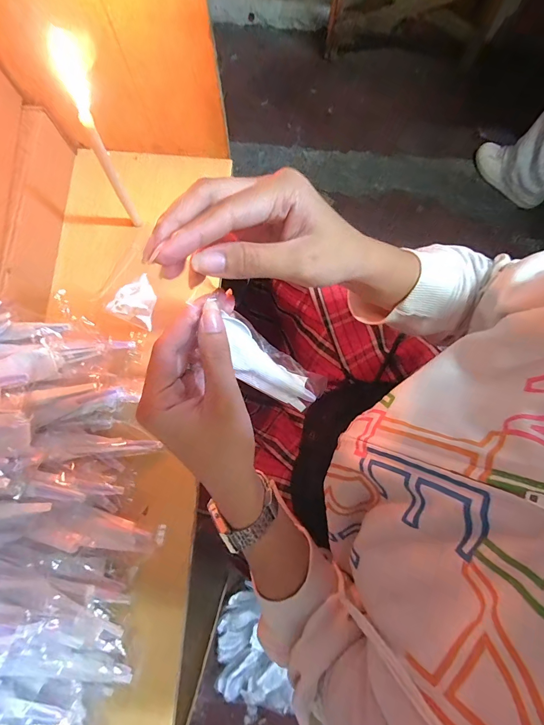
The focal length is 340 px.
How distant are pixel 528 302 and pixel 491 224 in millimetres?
1044

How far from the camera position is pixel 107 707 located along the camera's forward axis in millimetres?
346

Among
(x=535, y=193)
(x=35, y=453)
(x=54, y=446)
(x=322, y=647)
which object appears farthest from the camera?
(x=535, y=193)

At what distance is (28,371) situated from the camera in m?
0.338

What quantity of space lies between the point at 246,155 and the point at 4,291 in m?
0.986

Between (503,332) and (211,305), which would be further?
(503,332)

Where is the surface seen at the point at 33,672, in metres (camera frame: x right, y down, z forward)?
(-0.223, 0.291, 0.312)

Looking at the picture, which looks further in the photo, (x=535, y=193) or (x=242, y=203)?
(x=535, y=193)

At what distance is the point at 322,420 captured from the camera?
1.368 ft

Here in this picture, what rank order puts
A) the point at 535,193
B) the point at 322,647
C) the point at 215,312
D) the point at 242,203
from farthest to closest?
the point at 535,193
the point at 322,647
the point at 215,312
the point at 242,203

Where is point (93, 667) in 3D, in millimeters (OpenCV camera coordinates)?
(-177, 301, 330)

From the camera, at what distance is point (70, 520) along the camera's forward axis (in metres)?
0.352

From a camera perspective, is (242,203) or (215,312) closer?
(242,203)

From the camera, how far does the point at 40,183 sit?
41.0cm

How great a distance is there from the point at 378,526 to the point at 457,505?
7.5 cm

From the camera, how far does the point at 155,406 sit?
19.8 centimetres

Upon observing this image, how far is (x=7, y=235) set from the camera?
0.373 meters

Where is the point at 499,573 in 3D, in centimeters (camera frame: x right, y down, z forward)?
(11.4, 10.7, 17.2)

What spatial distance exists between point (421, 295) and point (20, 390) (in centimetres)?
39.7

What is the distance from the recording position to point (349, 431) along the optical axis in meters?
0.289

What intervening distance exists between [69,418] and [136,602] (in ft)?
0.691

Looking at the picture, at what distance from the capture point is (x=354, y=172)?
108.7 cm

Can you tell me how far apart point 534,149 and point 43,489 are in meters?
1.284
